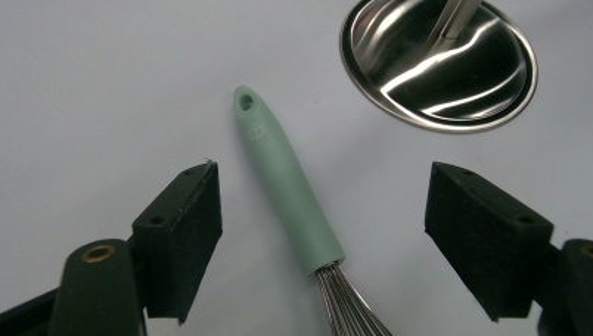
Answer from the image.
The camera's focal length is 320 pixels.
Locate the counter and estimate the distance from the camera (centimetres). Answer unknown if you can't see it.
=> column 89, row 77, 22.3 cm
Pick the nearer of the whisk seen at column 291, row 193 and pixel column 481, row 50. Answer unknown if you can't see it.
=> The whisk seen at column 291, row 193 is closest.
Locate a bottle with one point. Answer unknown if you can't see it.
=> unknown
Find the depth of pixel column 273, row 149.
=> The camera is 17.8 cm from pixel column 273, row 149.
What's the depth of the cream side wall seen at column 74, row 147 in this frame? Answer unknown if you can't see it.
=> unknown
